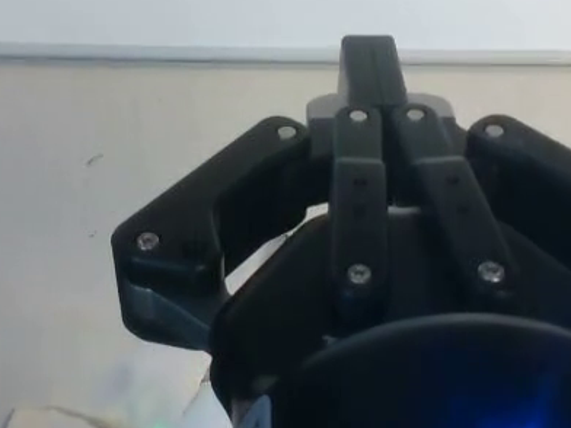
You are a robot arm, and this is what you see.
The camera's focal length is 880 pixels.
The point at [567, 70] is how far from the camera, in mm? Looks like 618 mm.
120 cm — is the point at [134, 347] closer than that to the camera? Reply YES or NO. YES
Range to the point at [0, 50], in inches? Its depth is about 22.8 in.
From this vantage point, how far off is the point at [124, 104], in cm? Estimated at 61.8 cm.
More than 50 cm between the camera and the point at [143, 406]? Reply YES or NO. YES
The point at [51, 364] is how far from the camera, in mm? About 806 mm.
